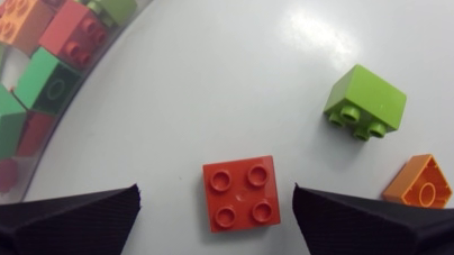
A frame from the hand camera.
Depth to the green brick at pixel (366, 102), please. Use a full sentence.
The range from the camera to the green brick at pixel (366, 102) is 9.8cm.

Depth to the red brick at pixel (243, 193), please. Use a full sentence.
The range from the camera to the red brick at pixel (243, 193) is 10.9cm.

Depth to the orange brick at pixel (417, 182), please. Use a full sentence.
The range from the camera to the orange brick at pixel (417, 182) is 10.4cm.

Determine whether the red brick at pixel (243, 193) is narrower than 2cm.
no

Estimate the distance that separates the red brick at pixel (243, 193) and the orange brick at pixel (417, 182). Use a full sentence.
Between the red brick at pixel (243, 193) and the orange brick at pixel (417, 182), the distance is 9.7cm.

